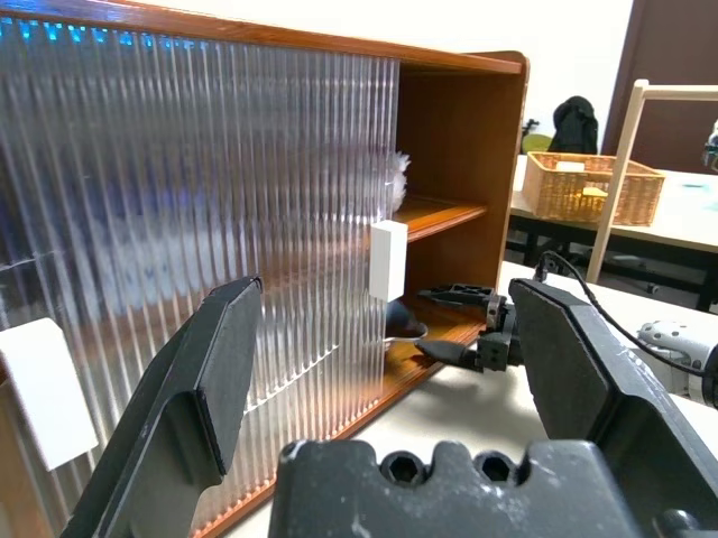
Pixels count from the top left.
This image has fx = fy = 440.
> Estimate depth: the spot at pixel <561, 187>. Use cm. Use a full sentence.
The z-distance from the camera to the spot at pixel <561, 187> is 99.2 centimeters.
> Is the spot at pixel <394, 246> farther from the camera than the spot at pixel <531, 354>?
Yes.
> Tell me the depth offset from the spot at pixel <24, 67> to the spot at pixel <283, 418>. Use cm. Use a full sentence.
The spot at pixel <283, 418> sits deeper in the scene than the spot at pixel <24, 67>, by 15.3 centimeters.
> What's the depth of the spot at pixel <82, 351> in this frame, in cm? Use a full sentence.
The spot at pixel <82, 351> lies at roughly 19.4 centimeters from the camera.
